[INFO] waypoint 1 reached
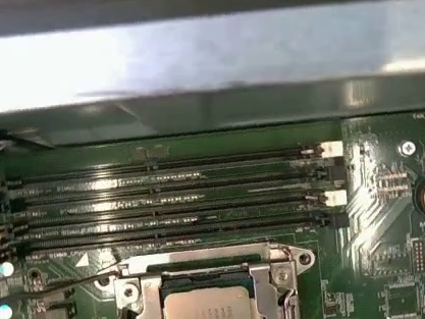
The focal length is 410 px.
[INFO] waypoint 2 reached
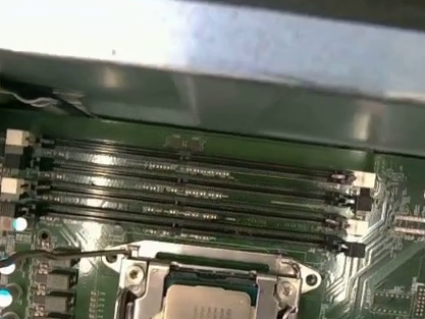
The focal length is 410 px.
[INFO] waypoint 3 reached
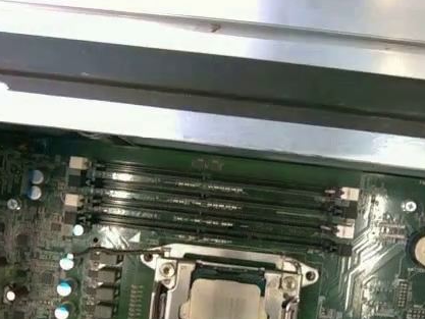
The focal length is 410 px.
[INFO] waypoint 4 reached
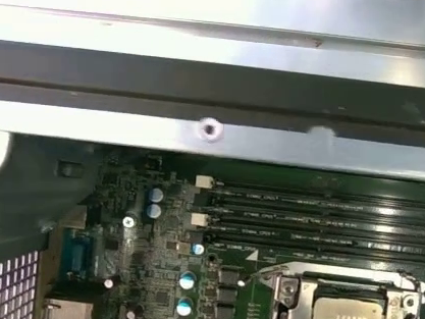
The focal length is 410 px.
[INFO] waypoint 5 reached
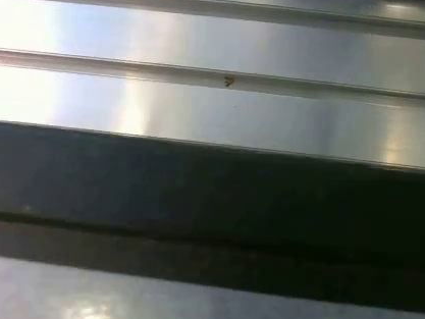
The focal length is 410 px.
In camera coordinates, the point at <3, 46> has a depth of 8.9 inches.
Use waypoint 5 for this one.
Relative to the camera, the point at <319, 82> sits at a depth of 8.8 inches.
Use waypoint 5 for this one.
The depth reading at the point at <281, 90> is 8.9 inches.
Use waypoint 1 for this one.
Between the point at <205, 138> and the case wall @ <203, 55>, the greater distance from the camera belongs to the point at <205, 138>.
